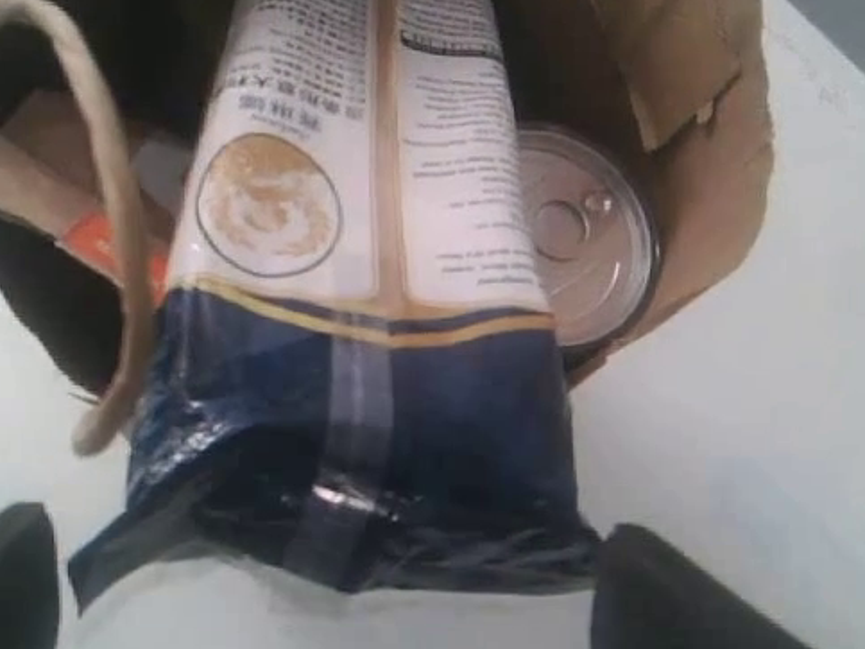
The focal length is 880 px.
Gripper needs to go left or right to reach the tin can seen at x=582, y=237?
Right.

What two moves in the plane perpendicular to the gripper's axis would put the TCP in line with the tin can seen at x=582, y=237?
5.8 cm right and 2.7 cm up.

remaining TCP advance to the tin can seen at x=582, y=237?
10.0 cm.

